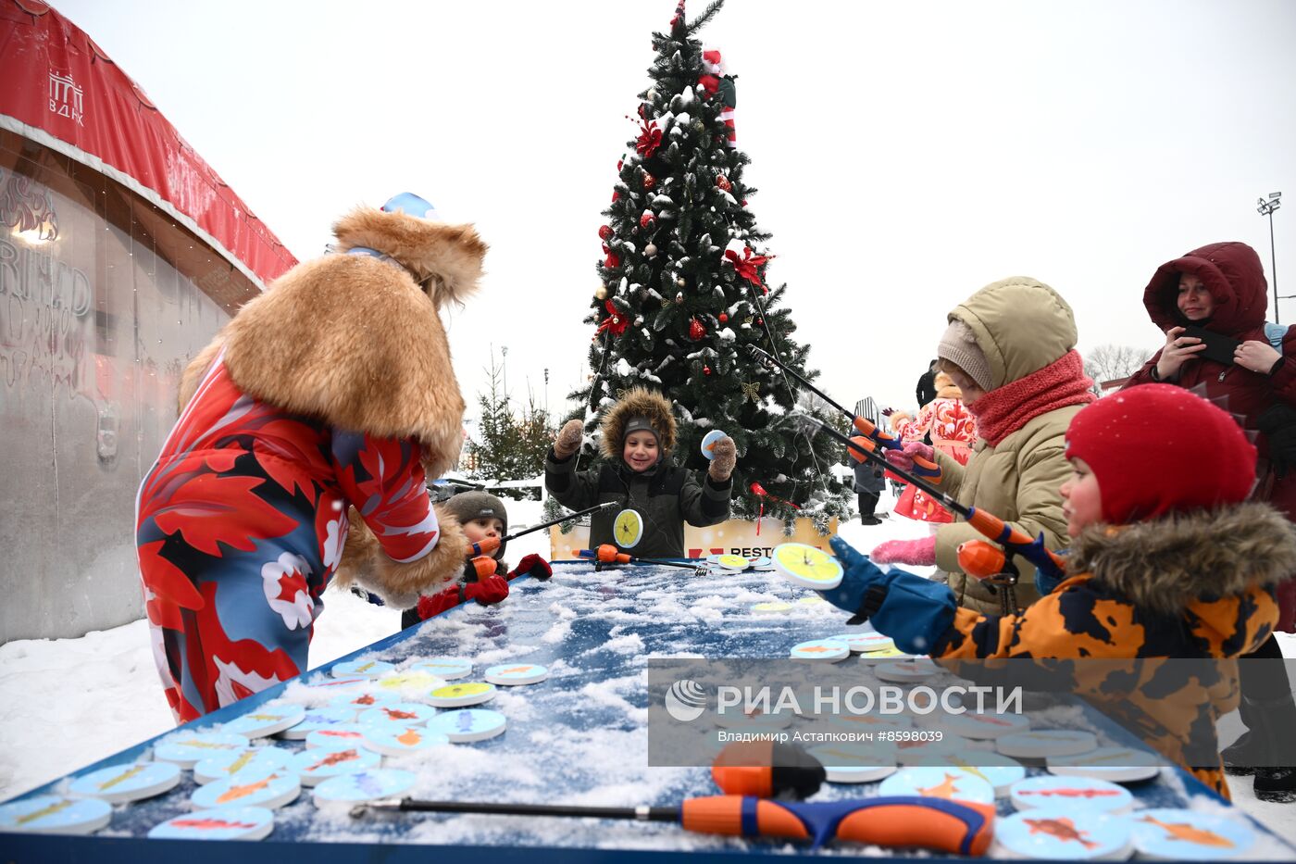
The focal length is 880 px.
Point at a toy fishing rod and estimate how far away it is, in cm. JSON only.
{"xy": [766, 816], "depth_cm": 67.3}
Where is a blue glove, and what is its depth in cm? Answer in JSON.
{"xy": [893, 601], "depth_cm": 94.9}
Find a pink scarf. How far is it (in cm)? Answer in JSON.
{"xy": [1032, 397], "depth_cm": 154.5}
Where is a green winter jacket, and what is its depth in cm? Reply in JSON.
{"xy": [1024, 453], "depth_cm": 149.7}
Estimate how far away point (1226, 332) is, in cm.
207.6
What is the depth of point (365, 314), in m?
1.273
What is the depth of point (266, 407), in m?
1.253
